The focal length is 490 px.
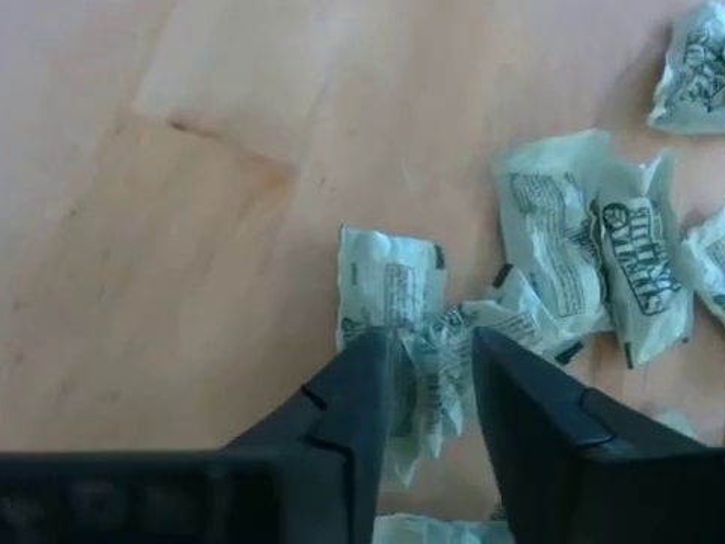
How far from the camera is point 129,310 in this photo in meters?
0.113

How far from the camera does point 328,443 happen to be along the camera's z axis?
0.198 ft

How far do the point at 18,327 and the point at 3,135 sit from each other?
0.146ft

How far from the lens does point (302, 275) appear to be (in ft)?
0.395

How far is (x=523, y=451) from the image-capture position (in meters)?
0.080

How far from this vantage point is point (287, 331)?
0.386ft

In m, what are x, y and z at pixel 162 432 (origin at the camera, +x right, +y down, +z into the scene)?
(-0.043, 0.035, 0.110)

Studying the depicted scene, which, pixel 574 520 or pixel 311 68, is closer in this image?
pixel 574 520

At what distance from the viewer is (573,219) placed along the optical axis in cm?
12.7

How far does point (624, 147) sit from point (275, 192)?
0.102m

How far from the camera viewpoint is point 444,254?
0.126m

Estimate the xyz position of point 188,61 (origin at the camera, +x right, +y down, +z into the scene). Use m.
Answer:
(-0.044, -0.053, 0.126)

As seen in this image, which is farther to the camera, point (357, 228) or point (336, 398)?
point (357, 228)

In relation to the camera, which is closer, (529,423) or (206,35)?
(529,423)

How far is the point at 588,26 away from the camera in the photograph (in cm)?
14.6

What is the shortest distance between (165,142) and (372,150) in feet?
0.166

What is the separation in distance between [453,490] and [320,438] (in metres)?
0.068

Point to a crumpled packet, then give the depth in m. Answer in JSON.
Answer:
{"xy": [434, 370], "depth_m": 0.114}
